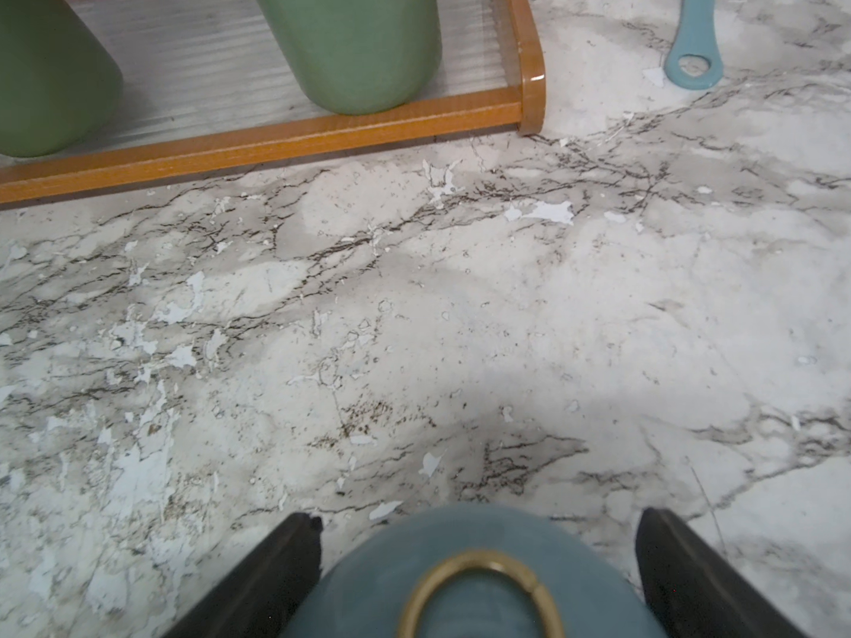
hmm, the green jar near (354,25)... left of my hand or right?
Left
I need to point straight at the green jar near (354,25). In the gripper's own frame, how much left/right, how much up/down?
5.2 centimeters to the left / 11.2 centimeters up
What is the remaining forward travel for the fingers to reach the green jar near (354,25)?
12.8 centimeters
